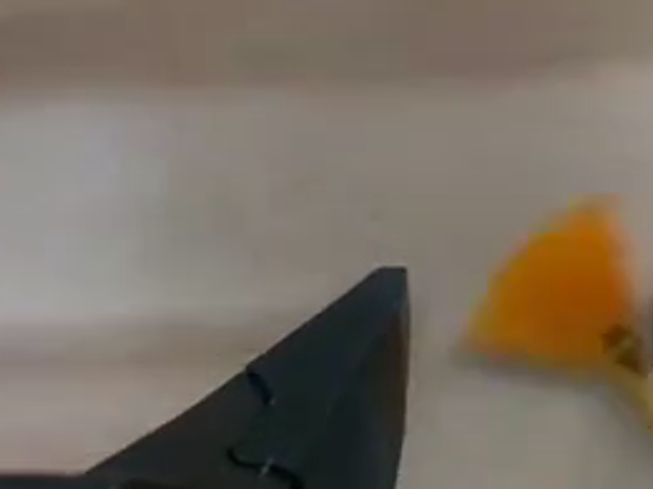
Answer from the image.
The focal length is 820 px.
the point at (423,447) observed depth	5 inches
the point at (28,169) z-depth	4 inches
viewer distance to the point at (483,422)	4 inches
